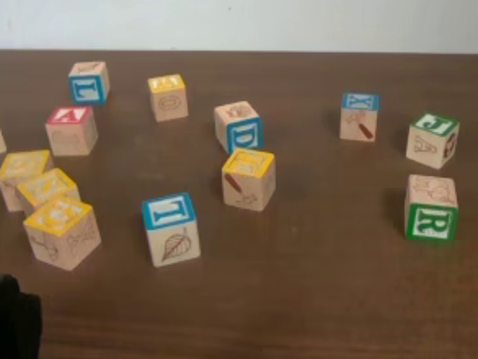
how far away is the yellow-faced cube located at column 167, row 85 from the camera in this shot
Report lengths in mm. Leave out the unit.
=> 484
Does the block located at column 62, row 229 surpass 99 millimetres in width? Reply YES or NO.
=> NO
What's the length of the vector from the block located at column 62, row 229 to the yellow-faced cube located at column 167, row 85? Report lengths in mm. Leave out the unit.
=> 194
